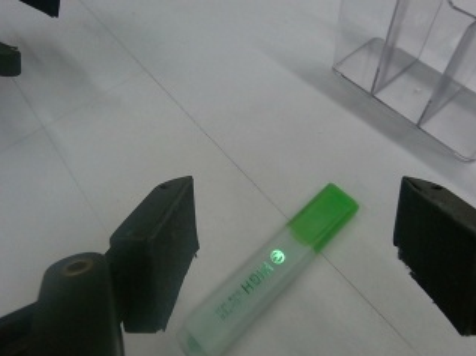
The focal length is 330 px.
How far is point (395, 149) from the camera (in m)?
0.22
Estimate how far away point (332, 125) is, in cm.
23.6
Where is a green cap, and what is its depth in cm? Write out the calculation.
Location: (326, 214)
Endpoints: (299, 241), (346, 194)
Apparent size = sqrt((346 - 299)^2 + (241 - 194)^2) = 66 px
Actual size: about 4.0 cm
Depth = focal length * actual size / apparent size = 330 * 4.0 / 66 = 20.0 cm
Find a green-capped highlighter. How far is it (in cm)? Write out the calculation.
Location: (219, 319)
Endpoints: (249, 258), (282, 289)
Apparent size = sqrt((282 - 249)^2 + (289 - 258)^2) = 45 px
Actual size: about 2.4 cm
Depth = focal length * actual size / apparent size = 330 * 2.4 / 45 = 17.6 cm
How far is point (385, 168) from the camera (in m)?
0.21
